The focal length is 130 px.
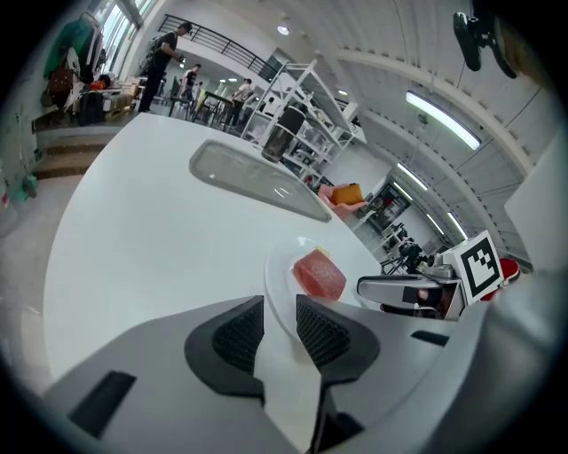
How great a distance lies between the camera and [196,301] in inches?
3.27

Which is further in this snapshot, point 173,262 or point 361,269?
point 361,269

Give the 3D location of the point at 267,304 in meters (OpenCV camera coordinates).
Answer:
(-0.014, 0.069, 0.111)

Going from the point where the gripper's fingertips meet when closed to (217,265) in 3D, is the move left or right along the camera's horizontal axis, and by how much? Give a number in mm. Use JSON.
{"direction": "left", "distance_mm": 68}

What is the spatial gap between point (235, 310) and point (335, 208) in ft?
7.067

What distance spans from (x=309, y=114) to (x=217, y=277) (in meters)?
2.582

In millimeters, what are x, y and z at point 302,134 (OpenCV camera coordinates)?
(342, -1676, 2087)

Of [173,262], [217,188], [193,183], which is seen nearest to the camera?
[173,262]

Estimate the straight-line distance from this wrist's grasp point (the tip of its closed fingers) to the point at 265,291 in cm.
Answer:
2.8

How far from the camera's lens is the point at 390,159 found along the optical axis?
383.7cm

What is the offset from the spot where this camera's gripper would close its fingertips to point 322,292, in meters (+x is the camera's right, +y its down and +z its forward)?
(0.034, 0.014, 0.021)

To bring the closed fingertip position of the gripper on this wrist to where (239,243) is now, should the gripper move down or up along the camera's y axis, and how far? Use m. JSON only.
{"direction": "up", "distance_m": 0.036}

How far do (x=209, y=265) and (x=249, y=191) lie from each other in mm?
154

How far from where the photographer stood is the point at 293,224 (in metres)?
0.248

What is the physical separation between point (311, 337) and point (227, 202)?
0.615 feet

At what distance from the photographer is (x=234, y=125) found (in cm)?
370.6

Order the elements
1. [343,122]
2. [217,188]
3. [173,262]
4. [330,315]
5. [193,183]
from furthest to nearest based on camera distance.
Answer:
[343,122] → [217,188] → [193,183] → [173,262] → [330,315]

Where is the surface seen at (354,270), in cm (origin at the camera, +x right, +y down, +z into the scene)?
(14.9, 8.7, 25.4)

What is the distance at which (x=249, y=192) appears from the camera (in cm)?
22.8

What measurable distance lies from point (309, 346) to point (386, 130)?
15.312 feet

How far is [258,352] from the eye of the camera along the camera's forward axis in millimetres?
78

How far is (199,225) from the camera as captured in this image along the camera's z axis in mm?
132

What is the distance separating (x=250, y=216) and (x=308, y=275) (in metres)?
0.115

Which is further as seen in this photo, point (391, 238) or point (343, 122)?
point (391, 238)

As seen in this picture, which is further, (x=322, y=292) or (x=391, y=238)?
(x=391, y=238)

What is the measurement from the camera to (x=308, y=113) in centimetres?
176.5

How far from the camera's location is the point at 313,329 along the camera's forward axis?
0.075 m
